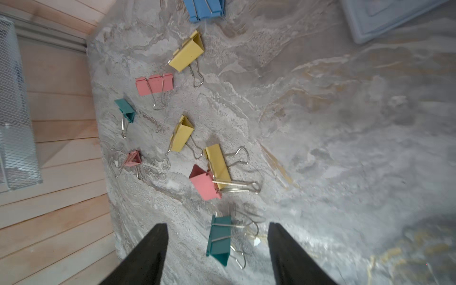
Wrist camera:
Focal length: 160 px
(1) Suppose the photo is turned upside down. Does the teal clip at (218, 240) end up nearer the top than the blue clip at (204, 10)?
Solution: yes
(2) Which side of the photo, bottom or top, should a crop start from so that the blue clip at (204, 10) disappears before the teal clip at (218, 240)?
Solution: top
